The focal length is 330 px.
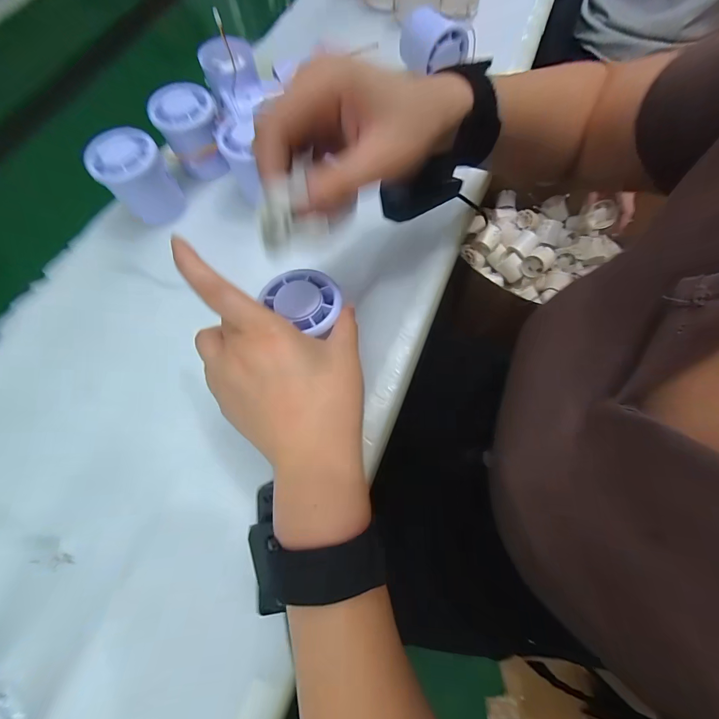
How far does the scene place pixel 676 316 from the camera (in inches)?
5.38

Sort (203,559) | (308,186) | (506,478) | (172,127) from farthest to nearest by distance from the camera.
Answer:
(172,127), (203,559), (506,478), (308,186)

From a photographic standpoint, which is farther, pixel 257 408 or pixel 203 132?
pixel 203 132

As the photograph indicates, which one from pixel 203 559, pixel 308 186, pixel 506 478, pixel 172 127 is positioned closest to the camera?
pixel 308 186

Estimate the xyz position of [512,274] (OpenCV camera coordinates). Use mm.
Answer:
(364, -204, 778)

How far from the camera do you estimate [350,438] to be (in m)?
0.157

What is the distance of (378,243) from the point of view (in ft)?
0.960

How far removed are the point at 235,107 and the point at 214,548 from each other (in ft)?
1.168

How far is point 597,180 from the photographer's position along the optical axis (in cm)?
26.8

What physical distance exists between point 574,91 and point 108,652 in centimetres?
47.3

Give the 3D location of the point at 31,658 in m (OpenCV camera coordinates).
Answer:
(-0.196, 0.178, 0.197)

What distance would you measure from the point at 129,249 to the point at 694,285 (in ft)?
1.302

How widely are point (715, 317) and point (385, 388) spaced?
179mm

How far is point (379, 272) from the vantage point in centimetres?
28.3

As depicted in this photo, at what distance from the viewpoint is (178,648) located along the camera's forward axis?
20.2 cm

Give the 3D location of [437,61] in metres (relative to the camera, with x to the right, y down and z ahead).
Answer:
(0.083, -0.315, 0.344)

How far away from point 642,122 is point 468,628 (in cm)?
46.8

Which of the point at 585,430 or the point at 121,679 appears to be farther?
the point at 121,679

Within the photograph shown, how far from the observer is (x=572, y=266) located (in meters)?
0.762

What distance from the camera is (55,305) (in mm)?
281

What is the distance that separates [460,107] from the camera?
0.181 meters

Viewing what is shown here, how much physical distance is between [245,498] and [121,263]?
241mm

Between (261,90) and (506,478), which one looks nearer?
(506,478)
